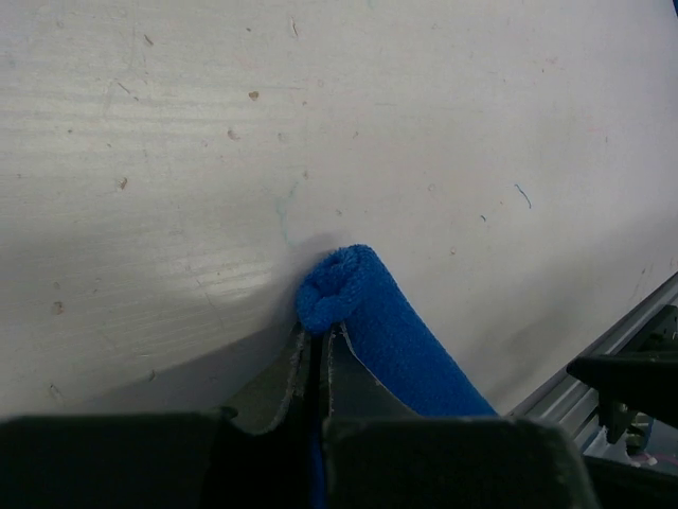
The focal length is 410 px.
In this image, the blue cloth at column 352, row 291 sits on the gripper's right.
